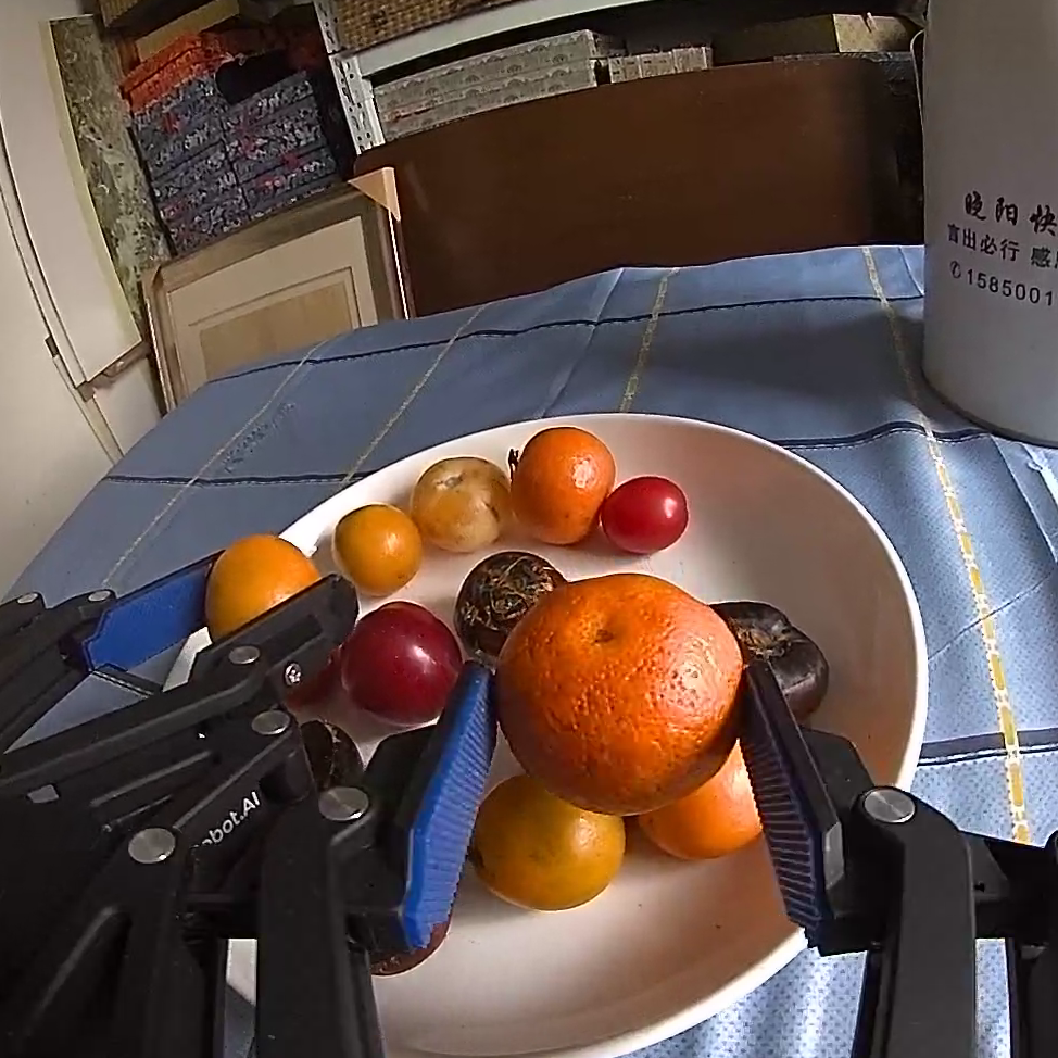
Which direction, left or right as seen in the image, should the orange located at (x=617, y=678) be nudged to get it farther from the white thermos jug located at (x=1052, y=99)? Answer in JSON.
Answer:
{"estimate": "left"}
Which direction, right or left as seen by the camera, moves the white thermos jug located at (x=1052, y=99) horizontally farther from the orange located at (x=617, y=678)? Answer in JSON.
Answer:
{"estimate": "right"}
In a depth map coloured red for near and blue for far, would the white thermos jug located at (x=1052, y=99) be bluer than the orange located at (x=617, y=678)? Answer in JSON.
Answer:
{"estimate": "yes"}
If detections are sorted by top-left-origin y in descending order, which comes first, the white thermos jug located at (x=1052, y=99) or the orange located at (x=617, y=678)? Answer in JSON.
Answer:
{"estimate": "the orange"}
